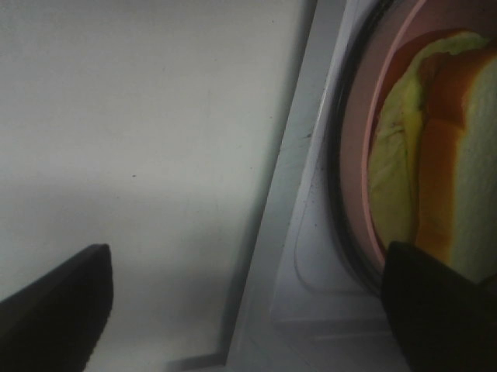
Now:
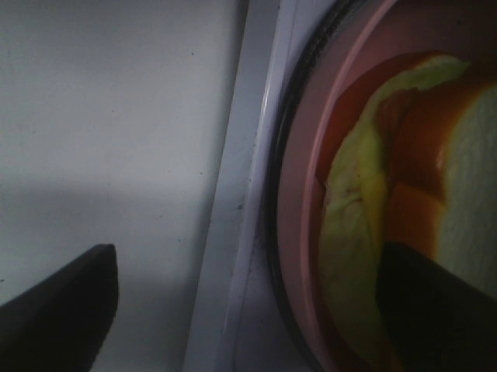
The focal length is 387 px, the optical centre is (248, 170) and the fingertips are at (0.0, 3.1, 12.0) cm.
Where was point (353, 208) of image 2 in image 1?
[396, 137]
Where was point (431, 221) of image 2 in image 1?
[454, 142]
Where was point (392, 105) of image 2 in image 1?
[431, 62]
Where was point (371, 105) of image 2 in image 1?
[416, 61]
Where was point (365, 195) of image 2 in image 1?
[406, 127]
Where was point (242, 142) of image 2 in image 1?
[312, 88]
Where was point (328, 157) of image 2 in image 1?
[383, 97]
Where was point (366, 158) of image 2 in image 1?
[409, 100]
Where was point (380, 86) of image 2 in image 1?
[423, 48]
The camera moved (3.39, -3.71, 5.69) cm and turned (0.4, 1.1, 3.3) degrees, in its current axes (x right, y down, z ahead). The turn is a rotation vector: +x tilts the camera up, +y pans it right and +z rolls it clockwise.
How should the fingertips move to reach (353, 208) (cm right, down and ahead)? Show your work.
In image 1: (396, 137)
Lens distortion: small
Without the rotation = (396, 137) rotated by (-0.4, -1.1, -3.3) degrees = (385, 132)
Disparity in y = 132 − 208 = -76 px
Pixels from centre = 132 − 170 = -38 px
Depth = (focal length × move down − pixels from centre × move ahead) / disparity = (387 × (-3.71) − (-38) × 5.69) / (-76) = (-1435.77 − (-216.22)) / (-76) = -1219.55 / (-76) = 16.0 cm
Right of the camera = (x − centre x) × depth / focal length = (353 − 248) × 16.0 / 387 = 4.3 cm
Down from the camera = (y − centre y) × depth / focal length = (208 − 170) × 16.0 / 387 = 1.6 cm
From the fingertips = (right, down, depth) − fingertips = (4.3, 1.6, 16.0) − (0.0, 3.1, 12.0) = (4.3, -1.5, 4.0) cm
Between the fingers? no
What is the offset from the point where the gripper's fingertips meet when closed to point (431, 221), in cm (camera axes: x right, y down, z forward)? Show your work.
In image 1: (454, 142)
Lens distortion: small
Without the rotation = (454, 142) rotated by (-0.4, -1.1, -3.3) degrees = (443, 134)
Disparity in y = 134 − 221 = -87 px
Pixels from centre = 134 − 170 = -36 px
Depth = (focal length × move down − pixels from centre × move ahead) / disparity = (387 × (-3.71) − (-36) × 5.69) / (-87) = (-1435.77 − (-204.84)) / (-87) = -1230.93 / (-87) = 14.1 cm
Right of the camera = (x − centre x) × depth / focal length = (431 − 248) × 14.1 / 387 = 6.7 cm
Down from the camera = (y − centre y) × depth / focal length = (221 − 170) × 14.1 / 387 = 1.9 cm
From the fingertips = (right, down, depth) − fingertips = (6.7, 1.9, 14.1) − (0.0, 3.1, 12.0) = (6.7, -1.2, 2.1) cm
Between the fingers? no
